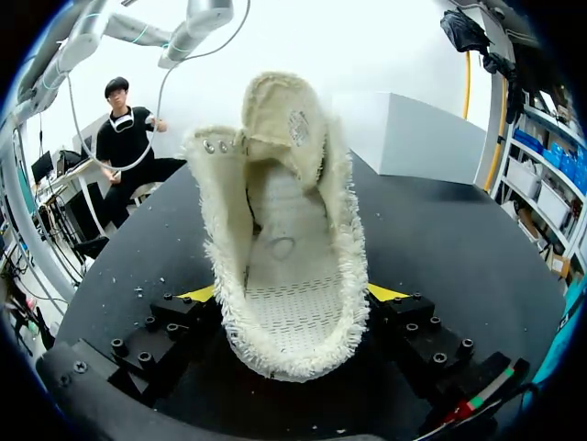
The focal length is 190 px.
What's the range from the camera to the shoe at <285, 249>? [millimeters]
around 141 millimeters
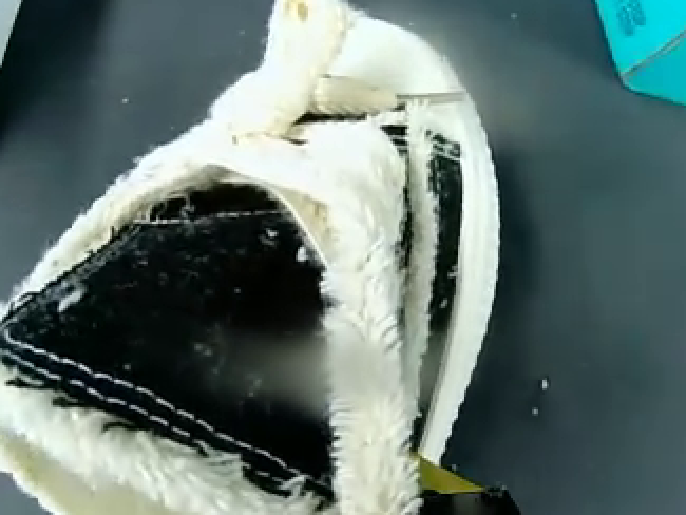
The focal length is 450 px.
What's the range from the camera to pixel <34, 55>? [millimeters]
around 205 millimeters
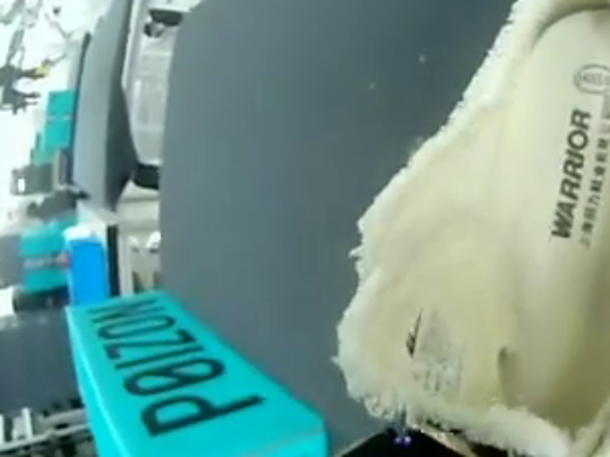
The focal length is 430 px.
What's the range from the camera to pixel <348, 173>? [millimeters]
around 280 millimeters
